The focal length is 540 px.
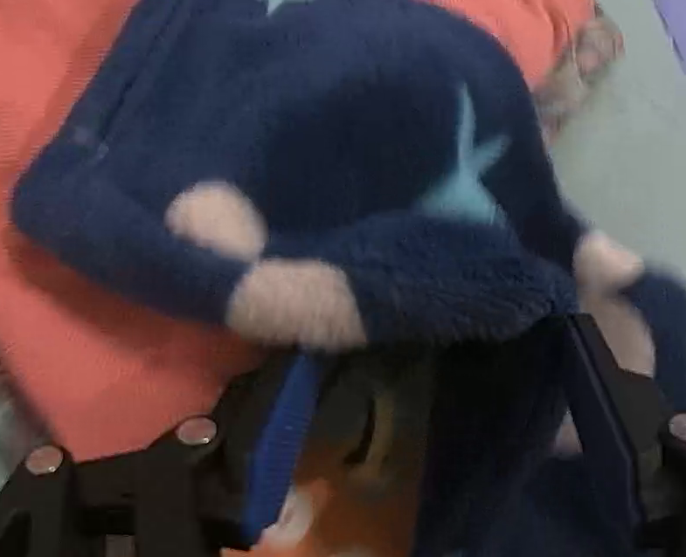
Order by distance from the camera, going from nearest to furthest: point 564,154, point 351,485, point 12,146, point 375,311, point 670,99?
point 375,311 < point 12,146 < point 351,485 < point 564,154 < point 670,99

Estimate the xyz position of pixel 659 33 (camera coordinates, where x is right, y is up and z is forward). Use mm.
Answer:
(194, 149, 265)

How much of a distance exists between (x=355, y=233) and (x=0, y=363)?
0.355ft

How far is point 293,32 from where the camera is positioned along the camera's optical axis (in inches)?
5.19

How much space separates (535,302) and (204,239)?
0.244 feet

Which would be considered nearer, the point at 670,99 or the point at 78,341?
the point at 78,341

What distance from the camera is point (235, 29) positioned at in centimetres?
13.2

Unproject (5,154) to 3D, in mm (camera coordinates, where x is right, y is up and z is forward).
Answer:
(-107, 32, 140)

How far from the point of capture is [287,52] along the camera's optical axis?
5.08 inches

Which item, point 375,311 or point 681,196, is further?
point 681,196

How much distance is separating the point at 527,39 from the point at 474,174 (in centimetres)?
8.3

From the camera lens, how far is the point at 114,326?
4.77 inches

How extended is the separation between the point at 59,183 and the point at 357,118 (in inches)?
3.07

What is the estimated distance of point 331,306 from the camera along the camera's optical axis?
0.364ft

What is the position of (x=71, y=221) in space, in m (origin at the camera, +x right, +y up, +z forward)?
(-0.066, 0.011, 0.117)

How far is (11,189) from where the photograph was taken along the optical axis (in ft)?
0.455

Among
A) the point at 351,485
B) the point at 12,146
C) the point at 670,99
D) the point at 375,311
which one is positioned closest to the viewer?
the point at 375,311

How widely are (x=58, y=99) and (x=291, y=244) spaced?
0.093 m

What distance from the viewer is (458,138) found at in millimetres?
134

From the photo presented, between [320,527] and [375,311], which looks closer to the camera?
[375,311]

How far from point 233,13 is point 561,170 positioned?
0.155m

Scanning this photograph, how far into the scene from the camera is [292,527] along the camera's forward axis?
15.6cm

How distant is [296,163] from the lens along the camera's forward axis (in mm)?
123
